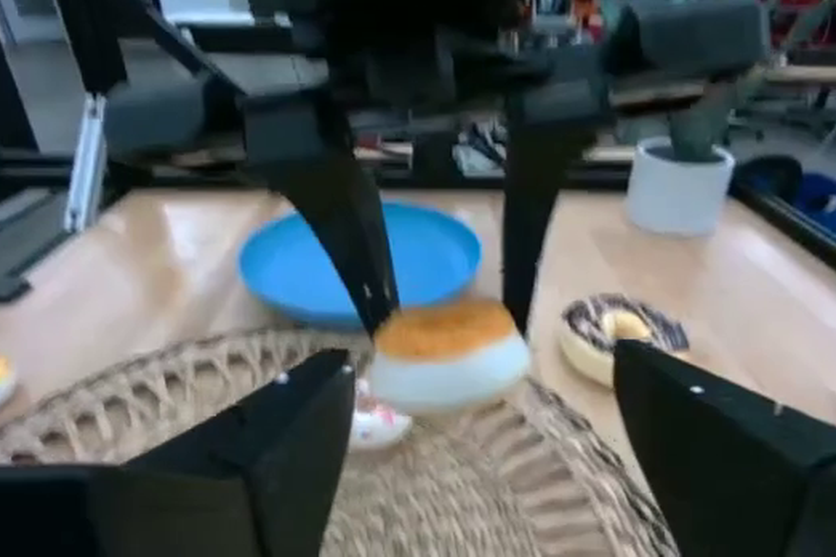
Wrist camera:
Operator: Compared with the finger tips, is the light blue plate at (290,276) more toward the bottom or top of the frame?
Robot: The light blue plate at (290,276) is closer to the top edge than the finger tips.
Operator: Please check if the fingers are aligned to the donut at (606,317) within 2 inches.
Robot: No
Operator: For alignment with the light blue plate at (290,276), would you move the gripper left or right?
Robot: The answer is left.
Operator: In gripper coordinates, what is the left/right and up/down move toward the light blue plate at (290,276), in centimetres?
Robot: Go 13.3 centimetres left and 9.3 centimetres down.
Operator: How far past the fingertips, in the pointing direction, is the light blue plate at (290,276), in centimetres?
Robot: Still 30.2 centimetres.
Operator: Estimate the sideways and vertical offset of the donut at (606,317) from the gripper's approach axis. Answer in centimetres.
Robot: Shift 10.0 centimetres right and 9.2 centimetres down.
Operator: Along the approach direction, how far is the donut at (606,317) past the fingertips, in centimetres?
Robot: 22.2 centimetres.
